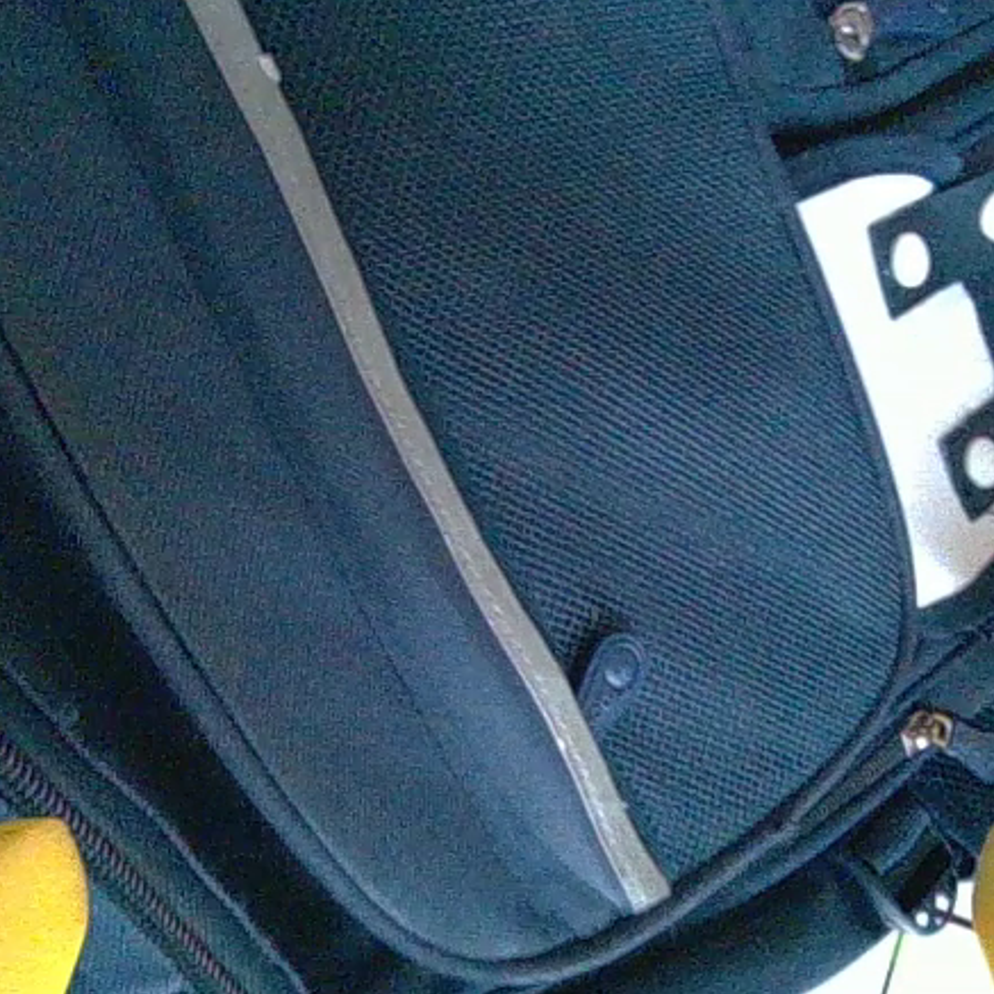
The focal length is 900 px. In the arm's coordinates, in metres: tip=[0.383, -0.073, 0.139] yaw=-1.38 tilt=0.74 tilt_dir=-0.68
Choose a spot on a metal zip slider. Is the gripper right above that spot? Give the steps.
Metal zip slider: at (933, 729)
Where the gripper would land: (291, 743)
Gap right in the picture: about 0.177 m
Gap up in the picture: about -0.018 m
Picture right, in the arm's axes = (cos(yaw), sin(yaw)) = (cos(-1.38), sin(-1.38)) = (0.190, -0.982)
Picture up, in the arm's axes = (-sin(yaw), cos(yaw)) = (0.982, 0.190)
Move = gap right * picture right + gap up * picture up = 0.177 * (0.190, -0.982) + (-0.018) * (0.982, 0.190) = (0.016, -0.177) m
New position = tip + move = (0.383, -0.073) + (0.016, -0.177) = (0.399, -0.250) m
Distance to move = sqrt(0.016^2 + (-0.177)^2) = 0.178 m
Lined up (within 0.02 m)? 0.178 >= 0.02, so no
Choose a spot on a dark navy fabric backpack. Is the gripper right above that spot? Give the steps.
Dark navy fabric backpack: at (494, 471)
Where the gripper would land: (291, 743)
Gap right in the picture: about 0.040 m
Gap up in the picture: about 0.046 m
Picture right, in the arm's axes = (cos(yaw), sin(yaw)) = (cos(-1.38), sin(-1.38)) = (0.190, -0.982)
Picture up, in the arm's axes = (-sin(yaw), cos(yaw)) = (0.982, 0.190)
Move = gap right * picture right + gap up * picture up = 0.040 * (0.190, -0.982) + 0.046 * (0.982, 0.190) = (0.053, -0.031) m
New position = tip + move = (0.383, -0.073) + (0.053, -0.031) = (0.436, -0.104) m
Distance to move = sqrt(0.053^2 + (-0.031)^2) = 0.061 m
Lined up (within 0.02 m)? 0.061 >= 0.02, so no
